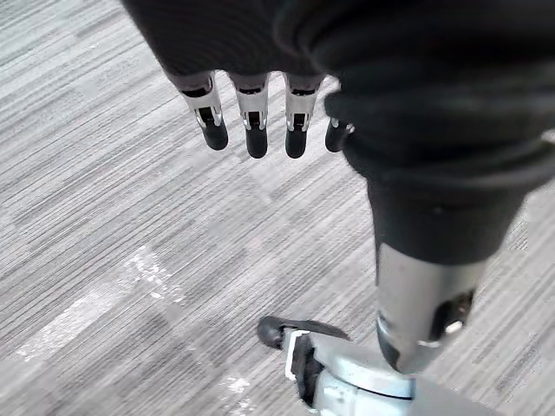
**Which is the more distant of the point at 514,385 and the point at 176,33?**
The point at 514,385 is the farther one.

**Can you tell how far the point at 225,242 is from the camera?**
Looks like 56.5 cm.

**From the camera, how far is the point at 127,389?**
The camera is 50.3 cm from the point at 127,389.

